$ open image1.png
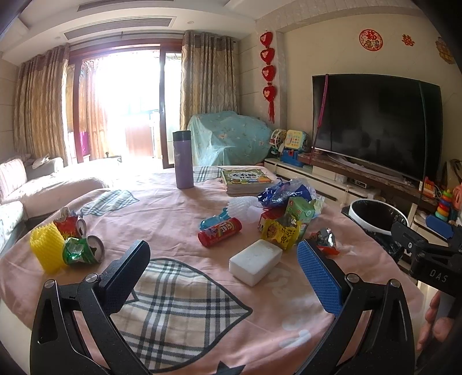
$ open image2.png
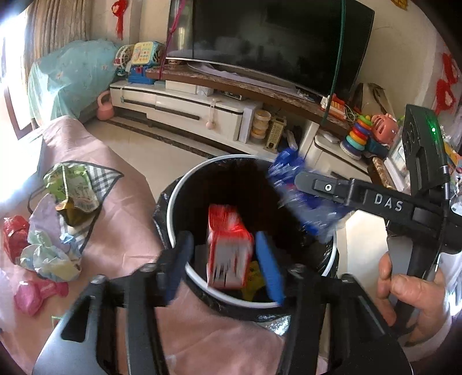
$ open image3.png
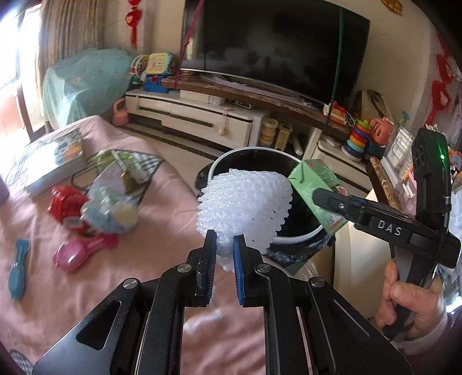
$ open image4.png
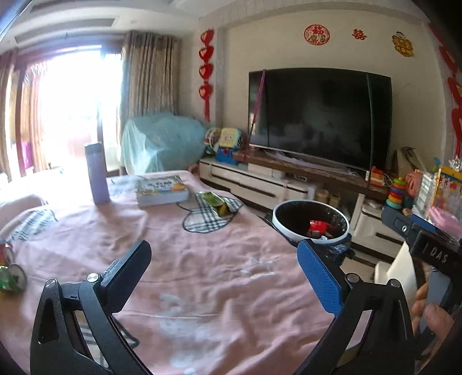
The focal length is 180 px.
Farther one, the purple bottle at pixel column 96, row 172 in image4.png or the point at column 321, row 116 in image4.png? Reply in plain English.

That's the point at column 321, row 116 in image4.png.

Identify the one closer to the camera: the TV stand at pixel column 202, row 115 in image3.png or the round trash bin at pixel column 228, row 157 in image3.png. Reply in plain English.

The nearer one is the round trash bin.

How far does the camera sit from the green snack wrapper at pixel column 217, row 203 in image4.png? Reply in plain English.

The camera is 0.453 metres from the green snack wrapper at pixel column 217, row 203 in image4.png.

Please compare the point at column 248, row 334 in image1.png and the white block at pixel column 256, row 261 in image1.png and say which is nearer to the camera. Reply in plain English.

It looks like the point at column 248, row 334 in image1.png is nearer.

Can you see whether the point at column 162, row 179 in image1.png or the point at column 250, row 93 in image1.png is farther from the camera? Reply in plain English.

The point at column 250, row 93 in image1.png is further away.

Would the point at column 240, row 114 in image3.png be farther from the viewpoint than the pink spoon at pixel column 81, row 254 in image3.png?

yes

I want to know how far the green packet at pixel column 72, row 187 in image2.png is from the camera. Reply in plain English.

Somewhere near 0.170 metres.

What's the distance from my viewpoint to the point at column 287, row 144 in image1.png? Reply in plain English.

The depth is 1.677 metres.

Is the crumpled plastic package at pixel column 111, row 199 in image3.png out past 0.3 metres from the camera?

no

